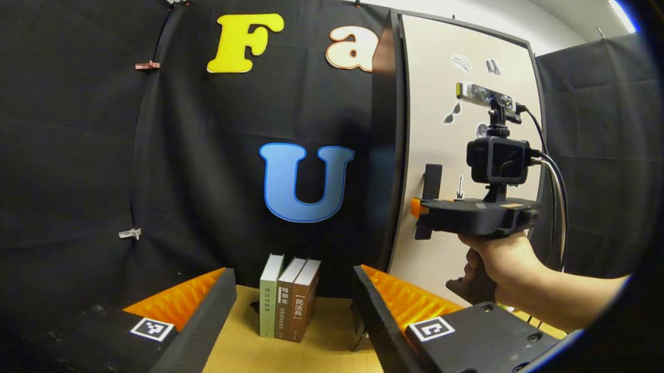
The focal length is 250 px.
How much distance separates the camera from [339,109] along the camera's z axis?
87.5cm

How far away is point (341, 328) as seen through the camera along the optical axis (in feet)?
2.348

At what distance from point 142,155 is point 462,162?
3.093 feet

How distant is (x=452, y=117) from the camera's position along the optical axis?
0.433 metres

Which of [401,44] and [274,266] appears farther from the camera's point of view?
[274,266]

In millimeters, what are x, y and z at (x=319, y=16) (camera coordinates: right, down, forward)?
(-19, -794, 809)

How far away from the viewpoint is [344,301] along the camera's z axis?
90.2 cm

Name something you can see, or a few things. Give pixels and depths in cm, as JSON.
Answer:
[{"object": "handle", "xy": [433, 180], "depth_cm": 41.8}]

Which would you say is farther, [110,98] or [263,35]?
[263,35]

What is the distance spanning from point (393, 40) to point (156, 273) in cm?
117.1

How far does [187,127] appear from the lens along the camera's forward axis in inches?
28.99

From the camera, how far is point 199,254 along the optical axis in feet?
2.800

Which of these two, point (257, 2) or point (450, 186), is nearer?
point (450, 186)

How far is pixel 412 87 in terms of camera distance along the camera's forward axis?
1.403 ft

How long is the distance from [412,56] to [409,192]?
30.4 cm

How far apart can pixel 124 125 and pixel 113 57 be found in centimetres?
26.8

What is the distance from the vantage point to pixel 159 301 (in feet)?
0.296

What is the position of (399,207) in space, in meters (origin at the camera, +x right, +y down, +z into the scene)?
(0.129, 0.047, 0.463)
